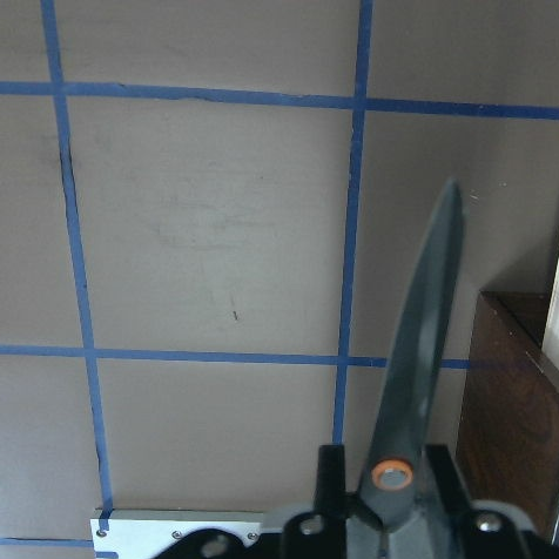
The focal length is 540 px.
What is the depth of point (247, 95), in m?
0.441
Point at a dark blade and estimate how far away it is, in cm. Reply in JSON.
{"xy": [399, 433], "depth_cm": 14.2}
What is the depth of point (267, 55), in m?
0.431
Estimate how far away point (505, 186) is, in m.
0.475
